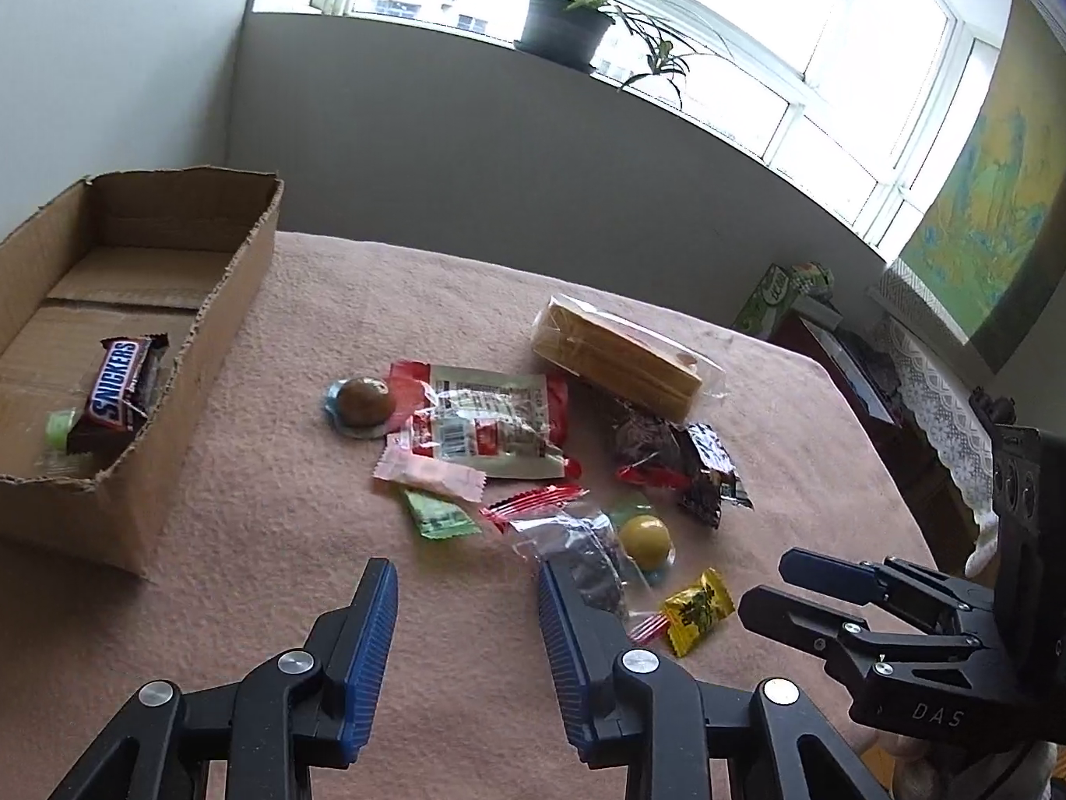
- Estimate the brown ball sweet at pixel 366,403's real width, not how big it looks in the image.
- 2.9 centimeters
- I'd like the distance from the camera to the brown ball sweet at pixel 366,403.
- 22.9 centimeters
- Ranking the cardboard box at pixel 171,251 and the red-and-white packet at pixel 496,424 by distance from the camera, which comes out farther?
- the cardboard box
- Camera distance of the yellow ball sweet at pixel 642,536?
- 21.7 centimeters
